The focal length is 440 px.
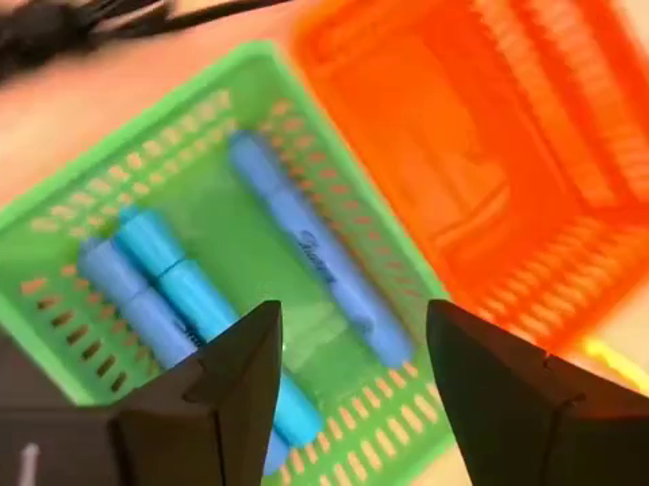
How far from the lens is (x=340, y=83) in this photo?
187 millimetres

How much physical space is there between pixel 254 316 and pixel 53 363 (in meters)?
0.074

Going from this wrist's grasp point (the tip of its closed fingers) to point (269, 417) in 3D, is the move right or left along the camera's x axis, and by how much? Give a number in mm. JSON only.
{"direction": "left", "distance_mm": 20}

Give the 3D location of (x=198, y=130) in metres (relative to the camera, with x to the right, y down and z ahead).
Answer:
(-0.042, -0.038, 0.146)

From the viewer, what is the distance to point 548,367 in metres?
0.070

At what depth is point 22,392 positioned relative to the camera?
0.172 m

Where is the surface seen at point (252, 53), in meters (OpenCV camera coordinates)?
(-0.022, -0.057, 0.132)

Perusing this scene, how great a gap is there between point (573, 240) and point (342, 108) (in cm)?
12.7

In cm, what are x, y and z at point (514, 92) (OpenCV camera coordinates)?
(9.1, -7.2, 21.0)

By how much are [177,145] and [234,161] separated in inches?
1.20

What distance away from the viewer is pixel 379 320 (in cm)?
18.6

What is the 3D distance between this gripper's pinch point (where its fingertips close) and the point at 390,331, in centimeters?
8.3

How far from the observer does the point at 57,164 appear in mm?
171

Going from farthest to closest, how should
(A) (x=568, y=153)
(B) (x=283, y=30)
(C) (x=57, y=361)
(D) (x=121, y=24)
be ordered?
1. (A) (x=568, y=153)
2. (B) (x=283, y=30)
3. (D) (x=121, y=24)
4. (C) (x=57, y=361)

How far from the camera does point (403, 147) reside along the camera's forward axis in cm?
20.1

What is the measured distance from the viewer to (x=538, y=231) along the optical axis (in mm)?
220

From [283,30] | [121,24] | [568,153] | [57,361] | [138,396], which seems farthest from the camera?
[568,153]

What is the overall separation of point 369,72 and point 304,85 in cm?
6.9

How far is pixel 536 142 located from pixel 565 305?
0.083 meters

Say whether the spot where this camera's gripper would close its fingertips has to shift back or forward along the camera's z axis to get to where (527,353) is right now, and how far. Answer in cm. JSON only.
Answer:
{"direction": "back", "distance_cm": 3.4}

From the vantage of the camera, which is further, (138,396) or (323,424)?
(323,424)

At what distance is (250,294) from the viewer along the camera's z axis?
0.191 metres

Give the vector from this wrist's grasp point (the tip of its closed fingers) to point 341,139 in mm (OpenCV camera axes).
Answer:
(-3, -53, 31)

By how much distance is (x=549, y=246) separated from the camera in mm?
216

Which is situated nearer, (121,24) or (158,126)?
(158,126)

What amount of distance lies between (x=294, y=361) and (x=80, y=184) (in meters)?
0.116

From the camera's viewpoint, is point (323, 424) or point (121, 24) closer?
point (121, 24)
